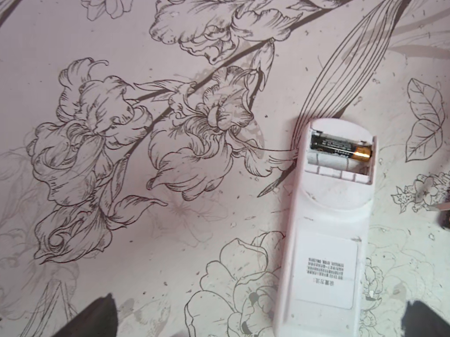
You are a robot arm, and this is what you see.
What's the camera depth reading for the white remote control at (x=327, y=234) in centimeters? Round it. 20
What's the camera depth reading for the batteries at (x=340, y=147) in centimeters? Round it. 22
to reach the batteries at (x=340, y=147) do the jaws go right? yes
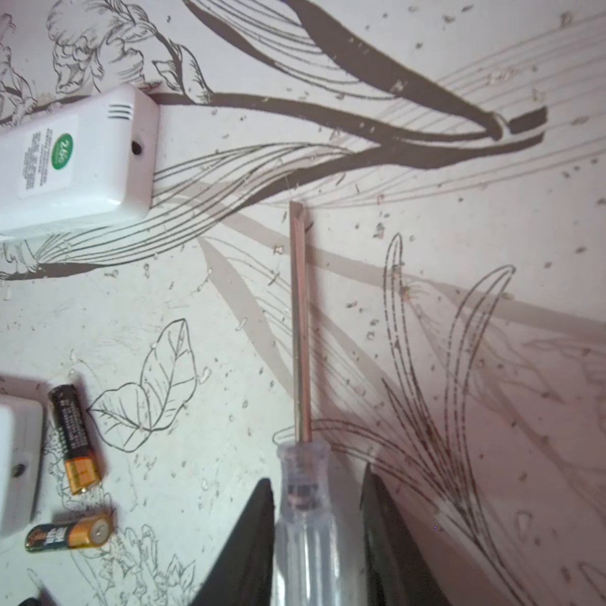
What's the camera depth reading for the screwdriver at (x=302, y=533) in centimeters? Round it. 9
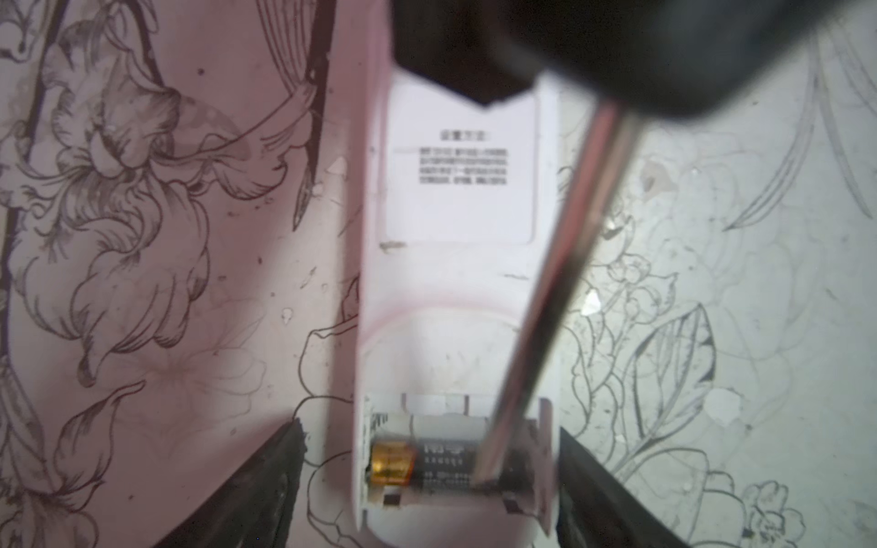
What's the camera depth reading for the opened remote at (x=450, y=294) in centimeters? Round it. 8
